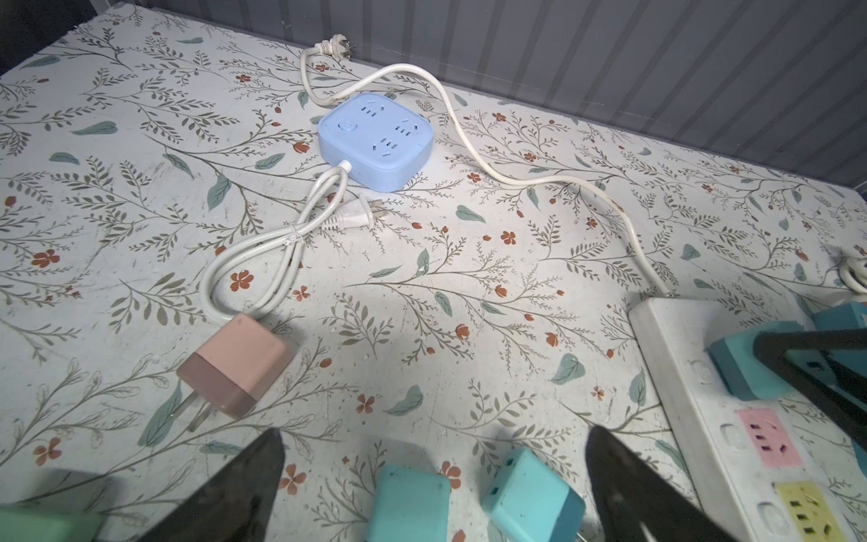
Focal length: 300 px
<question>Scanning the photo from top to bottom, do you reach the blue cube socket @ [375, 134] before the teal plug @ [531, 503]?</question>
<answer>Yes.</answer>
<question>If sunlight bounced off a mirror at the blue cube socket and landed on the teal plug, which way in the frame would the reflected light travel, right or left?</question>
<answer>Right.</answer>
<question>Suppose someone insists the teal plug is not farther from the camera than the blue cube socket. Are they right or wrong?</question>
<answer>Right.</answer>
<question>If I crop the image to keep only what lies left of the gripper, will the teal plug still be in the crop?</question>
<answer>No.</answer>
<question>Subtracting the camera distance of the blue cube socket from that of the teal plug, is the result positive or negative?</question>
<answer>Negative.</answer>
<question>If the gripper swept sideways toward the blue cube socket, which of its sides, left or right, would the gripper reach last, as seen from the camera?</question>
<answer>Left.</answer>
